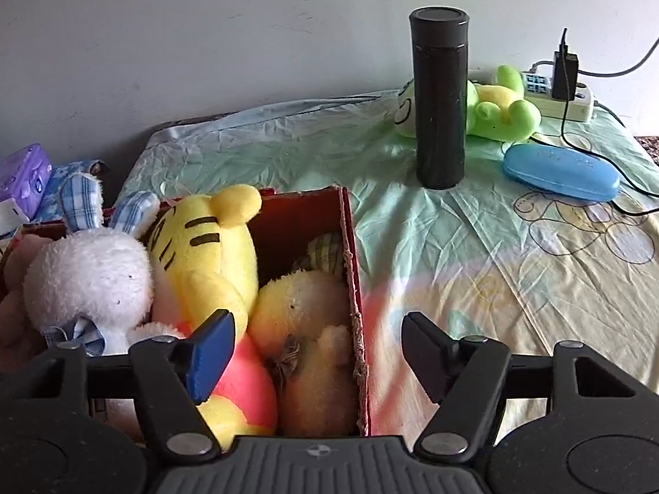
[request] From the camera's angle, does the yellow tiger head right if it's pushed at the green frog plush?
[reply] yes
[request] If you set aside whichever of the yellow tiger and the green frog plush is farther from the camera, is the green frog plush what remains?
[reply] no
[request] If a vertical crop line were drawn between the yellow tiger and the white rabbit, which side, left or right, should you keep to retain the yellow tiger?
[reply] right
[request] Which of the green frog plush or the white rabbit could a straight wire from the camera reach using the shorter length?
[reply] the white rabbit
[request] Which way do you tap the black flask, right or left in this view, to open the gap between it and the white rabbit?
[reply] right
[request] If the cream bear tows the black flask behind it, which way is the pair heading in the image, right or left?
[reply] left
